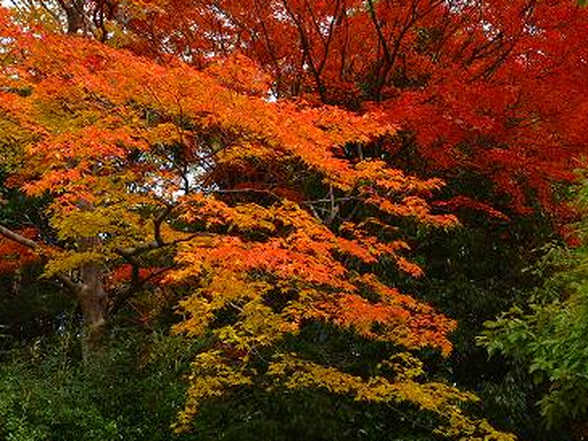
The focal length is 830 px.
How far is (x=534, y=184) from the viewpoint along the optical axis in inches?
342

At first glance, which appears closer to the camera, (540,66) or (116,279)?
(540,66)

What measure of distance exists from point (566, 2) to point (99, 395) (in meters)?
6.24

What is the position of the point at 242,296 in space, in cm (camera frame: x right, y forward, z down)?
(-44, 745, 67)

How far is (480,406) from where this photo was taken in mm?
8140

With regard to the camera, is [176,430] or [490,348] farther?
[176,430]

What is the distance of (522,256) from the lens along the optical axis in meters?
9.08

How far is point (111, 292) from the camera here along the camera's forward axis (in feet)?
37.1

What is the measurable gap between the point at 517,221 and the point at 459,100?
1.94 metres

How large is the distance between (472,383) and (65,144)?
4748 mm

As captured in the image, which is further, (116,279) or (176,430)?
(116,279)

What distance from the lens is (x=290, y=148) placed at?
725 cm

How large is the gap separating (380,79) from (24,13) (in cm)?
422

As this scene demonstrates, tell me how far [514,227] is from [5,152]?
557 cm

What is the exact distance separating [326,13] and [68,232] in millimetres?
3739

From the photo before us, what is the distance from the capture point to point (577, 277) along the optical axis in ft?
21.4

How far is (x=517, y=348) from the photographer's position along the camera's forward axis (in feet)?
19.7

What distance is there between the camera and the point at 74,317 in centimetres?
1416

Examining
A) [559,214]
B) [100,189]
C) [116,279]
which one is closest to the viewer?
[100,189]

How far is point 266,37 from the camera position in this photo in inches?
372

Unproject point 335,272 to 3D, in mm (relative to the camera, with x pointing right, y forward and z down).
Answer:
(355, 6860, 430)

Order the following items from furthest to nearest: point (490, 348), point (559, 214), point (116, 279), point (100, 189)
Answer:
point (116, 279) → point (559, 214) → point (100, 189) → point (490, 348)

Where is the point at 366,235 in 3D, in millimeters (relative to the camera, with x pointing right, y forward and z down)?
(738, 8313, 152)
